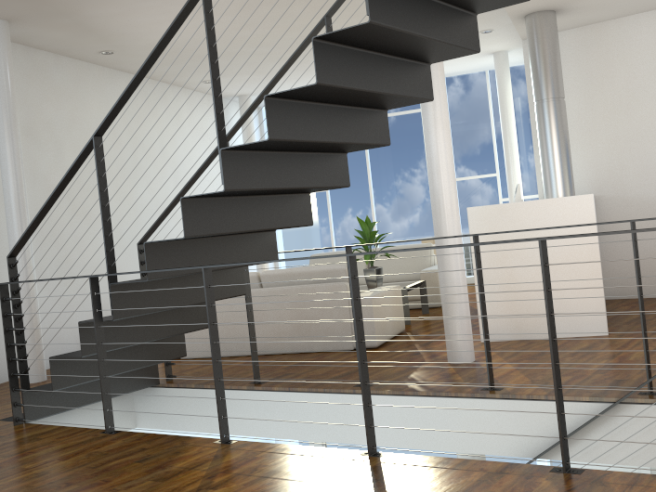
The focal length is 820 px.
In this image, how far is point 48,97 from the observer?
247 inches

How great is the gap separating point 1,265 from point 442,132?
10.5 feet

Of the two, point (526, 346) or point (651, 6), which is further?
point (651, 6)

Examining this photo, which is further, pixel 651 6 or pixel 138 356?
pixel 651 6

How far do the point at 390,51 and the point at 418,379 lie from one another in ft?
5.57

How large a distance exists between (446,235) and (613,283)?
8.97ft

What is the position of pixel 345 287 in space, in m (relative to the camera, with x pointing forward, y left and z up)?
(5.34, -0.11, -0.27)

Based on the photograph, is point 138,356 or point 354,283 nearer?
point 354,283

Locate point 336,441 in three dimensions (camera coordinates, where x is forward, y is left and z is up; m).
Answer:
(4.16, -0.04, -0.98)

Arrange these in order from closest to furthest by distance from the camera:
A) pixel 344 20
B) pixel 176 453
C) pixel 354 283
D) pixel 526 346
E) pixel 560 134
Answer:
1. pixel 354 283
2. pixel 176 453
3. pixel 526 346
4. pixel 560 134
5. pixel 344 20

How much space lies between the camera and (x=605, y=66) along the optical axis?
6.53m

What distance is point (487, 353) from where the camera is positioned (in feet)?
12.3

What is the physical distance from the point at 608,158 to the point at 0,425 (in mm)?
4860

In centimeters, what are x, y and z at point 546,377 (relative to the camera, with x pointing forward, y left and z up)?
(390, -103, -62)

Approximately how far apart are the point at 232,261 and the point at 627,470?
2.25 meters

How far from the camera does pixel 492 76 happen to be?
30.9 ft

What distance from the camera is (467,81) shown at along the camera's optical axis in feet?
31.1

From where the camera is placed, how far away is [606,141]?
6577mm

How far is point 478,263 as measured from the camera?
374cm

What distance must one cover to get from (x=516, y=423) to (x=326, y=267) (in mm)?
2102

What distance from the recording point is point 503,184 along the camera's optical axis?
9429 mm

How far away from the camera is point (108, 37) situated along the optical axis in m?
6.11

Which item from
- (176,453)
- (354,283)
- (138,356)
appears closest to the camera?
(354,283)
